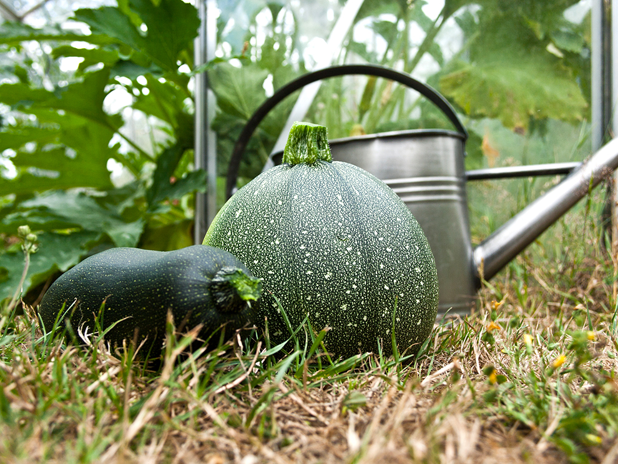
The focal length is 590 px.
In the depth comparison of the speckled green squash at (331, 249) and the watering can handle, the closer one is the speckled green squash.
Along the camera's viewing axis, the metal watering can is 74 centimeters out.
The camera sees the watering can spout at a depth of 76 centimeters.
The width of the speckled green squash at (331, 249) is 21 centimeters.
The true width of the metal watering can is 23 centimeters.
